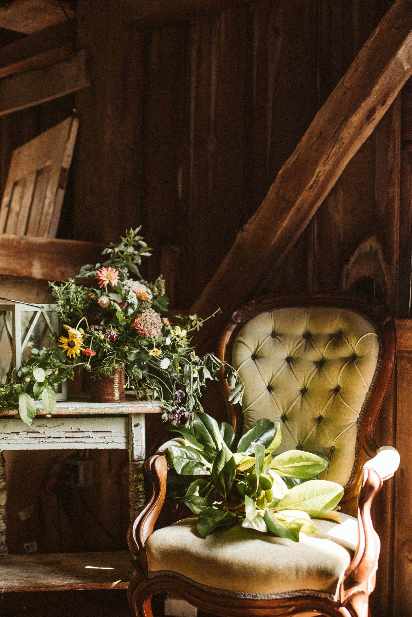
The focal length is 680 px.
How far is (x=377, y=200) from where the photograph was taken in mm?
2389

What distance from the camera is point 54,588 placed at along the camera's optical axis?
7.08 ft

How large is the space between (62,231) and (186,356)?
1202mm

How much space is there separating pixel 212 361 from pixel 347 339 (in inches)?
19.4

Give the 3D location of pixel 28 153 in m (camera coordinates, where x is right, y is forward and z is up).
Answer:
(-0.88, 3.43, 0.77)

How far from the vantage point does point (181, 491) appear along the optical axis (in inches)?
90.1

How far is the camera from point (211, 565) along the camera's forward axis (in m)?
1.73

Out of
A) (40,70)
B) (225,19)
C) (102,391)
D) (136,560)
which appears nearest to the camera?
(136,560)

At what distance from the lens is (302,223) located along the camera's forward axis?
8.27ft

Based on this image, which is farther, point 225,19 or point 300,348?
point 225,19

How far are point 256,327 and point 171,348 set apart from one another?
325 mm

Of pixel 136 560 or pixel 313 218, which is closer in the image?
pixel 136 560

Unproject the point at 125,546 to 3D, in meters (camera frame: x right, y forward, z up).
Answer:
(-0.34, 2.85, -1.01)

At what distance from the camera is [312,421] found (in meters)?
2.24

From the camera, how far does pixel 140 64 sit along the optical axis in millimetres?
2991

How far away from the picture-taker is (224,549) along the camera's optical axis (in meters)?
1.74

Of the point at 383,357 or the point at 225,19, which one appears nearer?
the point at 383,357

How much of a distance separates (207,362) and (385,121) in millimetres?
1051

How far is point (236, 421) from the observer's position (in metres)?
2.34

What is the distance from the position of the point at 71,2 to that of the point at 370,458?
2426mm

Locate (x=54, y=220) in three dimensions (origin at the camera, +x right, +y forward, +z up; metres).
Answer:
(-0.68, 3.09, 0.40)

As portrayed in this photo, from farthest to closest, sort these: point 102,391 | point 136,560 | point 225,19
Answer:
point 225,19, point 102,391, point 136,560

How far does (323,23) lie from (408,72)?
44 cm
